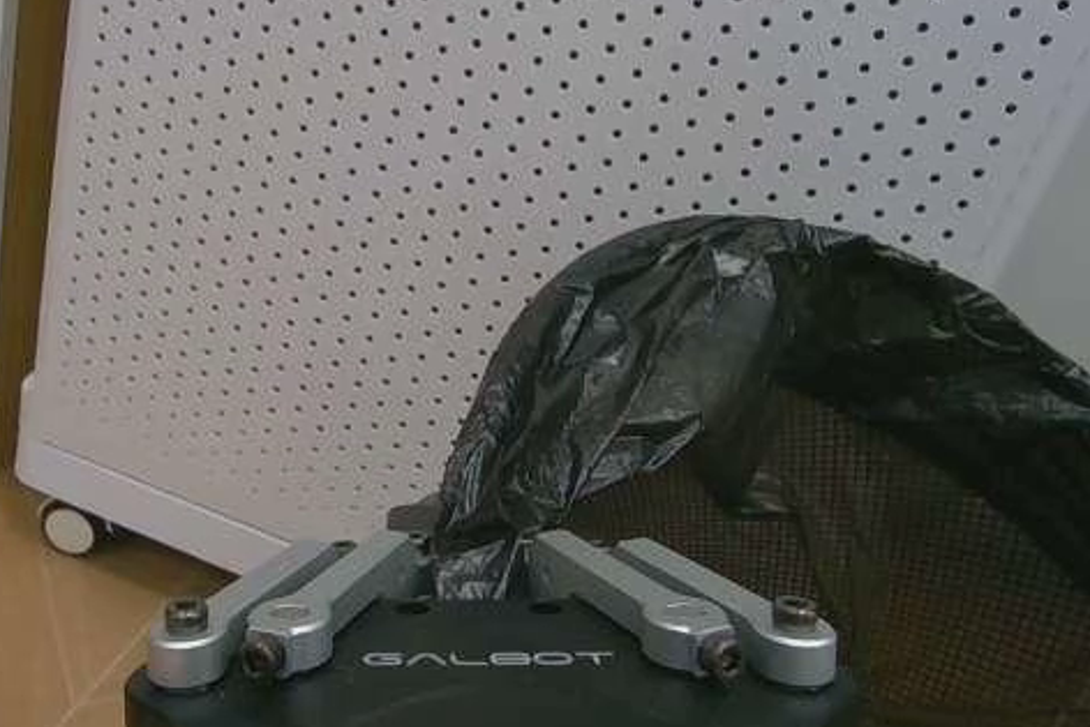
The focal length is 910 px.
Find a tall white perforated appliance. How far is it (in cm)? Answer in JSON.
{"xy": [432, 21], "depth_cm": 48.7}
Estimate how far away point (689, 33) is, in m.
0.46
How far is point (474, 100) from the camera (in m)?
0.49
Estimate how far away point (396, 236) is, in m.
0.53
